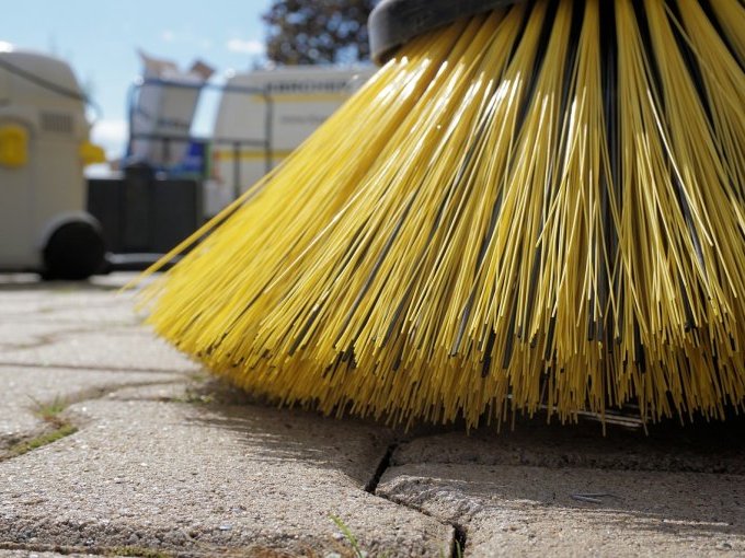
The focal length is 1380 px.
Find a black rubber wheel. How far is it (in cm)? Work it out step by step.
Pixel: (75, 251)
Opposite edges: (43, 275), (100, 231)
Size in pixels = sqrt((100 - 43)**2 + (275 - 231)**2) = 72 px
True size ~ 25.0 cm
Distance from the camera = focal length * true size / size in pixels = 1380 * 25.0 / 72 = 479.2 cm
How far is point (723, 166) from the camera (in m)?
2.62
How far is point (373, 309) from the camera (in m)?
2.63
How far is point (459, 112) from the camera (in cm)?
272.3
